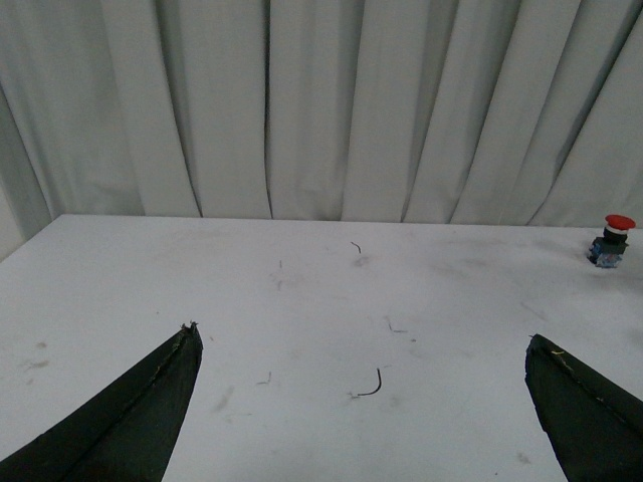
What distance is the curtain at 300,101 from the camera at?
The curtain at 300,101 sits about 0.573 meters away.
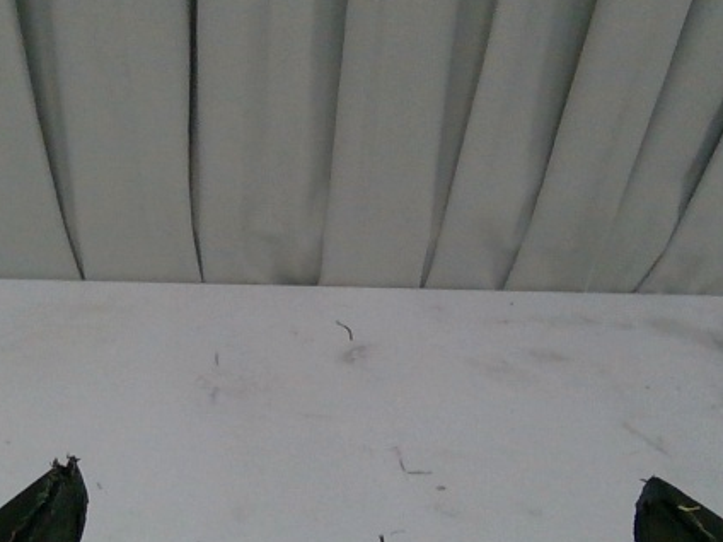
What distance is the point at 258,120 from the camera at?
The point at 258,120 sits about 0.600 meters away.
